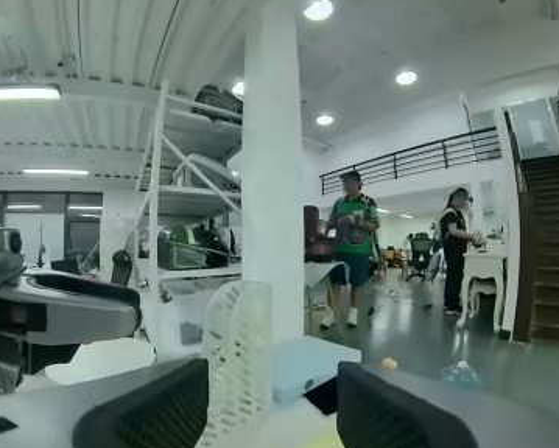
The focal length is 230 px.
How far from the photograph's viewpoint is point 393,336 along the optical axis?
1.981 metres

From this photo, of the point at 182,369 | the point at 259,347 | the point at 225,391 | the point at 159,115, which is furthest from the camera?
the point at 159,115

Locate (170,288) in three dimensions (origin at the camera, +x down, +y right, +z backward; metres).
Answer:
(0.342, -0.588, -1.167)

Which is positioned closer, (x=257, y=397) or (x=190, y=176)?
(x=257, y=397)

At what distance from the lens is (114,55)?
1.683 meters

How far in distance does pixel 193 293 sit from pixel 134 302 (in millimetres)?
1209

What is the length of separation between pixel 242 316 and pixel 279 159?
907mm

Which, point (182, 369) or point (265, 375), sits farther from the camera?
point (265, 375)

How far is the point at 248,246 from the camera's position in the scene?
1.167 metres

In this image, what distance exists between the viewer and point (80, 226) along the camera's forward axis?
13.888 feet

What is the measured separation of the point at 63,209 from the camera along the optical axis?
13.226 feet

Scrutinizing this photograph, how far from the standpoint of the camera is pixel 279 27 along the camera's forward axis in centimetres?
125.7

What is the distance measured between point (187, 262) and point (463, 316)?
260.0cm

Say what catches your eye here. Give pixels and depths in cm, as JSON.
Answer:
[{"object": "file holder", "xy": [237, 358], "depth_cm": 39.4}]

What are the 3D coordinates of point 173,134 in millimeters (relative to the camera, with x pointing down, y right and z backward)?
(-578, -665, -1390)

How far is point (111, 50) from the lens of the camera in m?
1.615

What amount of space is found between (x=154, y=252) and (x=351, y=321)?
83.32 inches

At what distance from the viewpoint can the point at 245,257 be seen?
1185 millimetres
